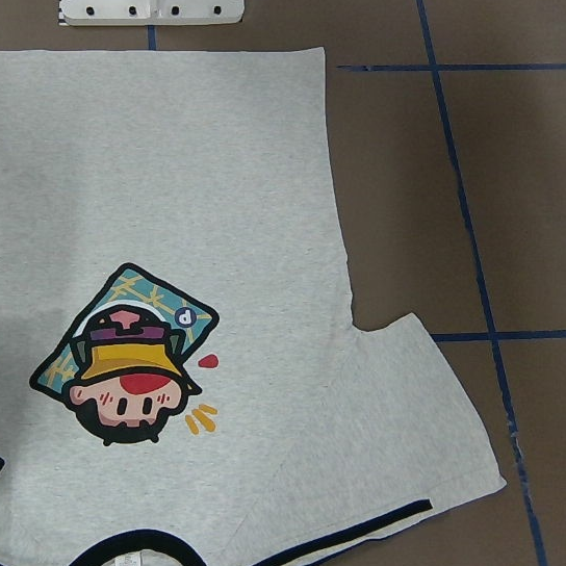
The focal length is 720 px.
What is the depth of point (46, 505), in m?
0.754
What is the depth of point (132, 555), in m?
0.733
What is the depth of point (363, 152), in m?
0.960
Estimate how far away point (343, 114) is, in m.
0.977
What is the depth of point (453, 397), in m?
0.817
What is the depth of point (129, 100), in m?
0.973
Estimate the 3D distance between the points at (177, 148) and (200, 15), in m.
0.220
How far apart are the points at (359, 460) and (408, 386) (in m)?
0.104
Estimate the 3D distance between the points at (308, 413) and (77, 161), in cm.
42.6
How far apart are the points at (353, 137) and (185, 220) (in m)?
0.261
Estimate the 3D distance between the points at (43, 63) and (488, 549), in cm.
80.5
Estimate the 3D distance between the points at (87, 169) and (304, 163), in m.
0.282
